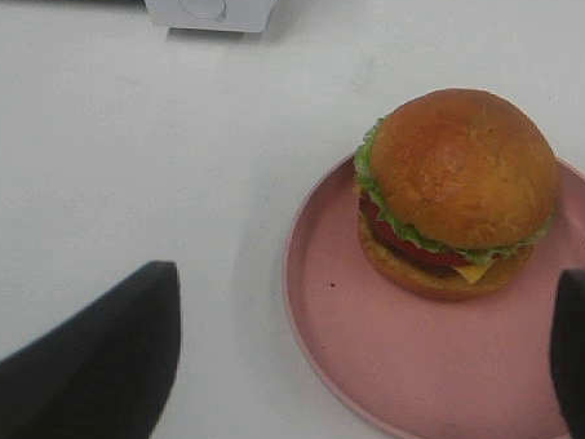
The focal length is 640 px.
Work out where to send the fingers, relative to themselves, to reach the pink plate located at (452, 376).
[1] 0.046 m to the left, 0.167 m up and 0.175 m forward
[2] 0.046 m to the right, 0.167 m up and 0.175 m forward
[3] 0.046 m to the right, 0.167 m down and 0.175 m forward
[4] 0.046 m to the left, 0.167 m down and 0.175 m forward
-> 3
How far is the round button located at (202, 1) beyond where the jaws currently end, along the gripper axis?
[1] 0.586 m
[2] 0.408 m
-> 2
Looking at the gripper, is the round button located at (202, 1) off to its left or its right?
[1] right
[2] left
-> 2
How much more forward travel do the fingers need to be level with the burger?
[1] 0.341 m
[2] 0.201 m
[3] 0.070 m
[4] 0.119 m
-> 2
